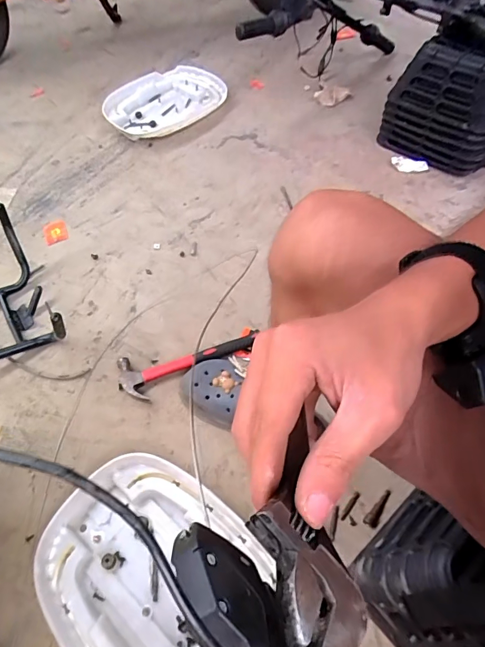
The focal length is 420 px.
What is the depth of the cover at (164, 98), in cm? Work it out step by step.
Opposite edges: (111, 124), (220, 78)
Physical span ≈ 35.8 cm
Apparent span = sqrt((220 - 111)^2 + (124 - 78)^2) = 118 px
Distance from the camera = focal length * physical span / apparent span = 420 * 35.8 / 118 = 127.4 cm
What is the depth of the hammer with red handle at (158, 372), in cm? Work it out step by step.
Opposite edges: (119, 377), (251, 350)
Physical span ≈ 25.4 cm
Apparent span = sqrt((251 - 119)^2 + (377 - 350)^2) = 135 px
Distance from the camera = focal length * physical span / apparent span = 420 * 25.4 / 135 = 79.0 cm
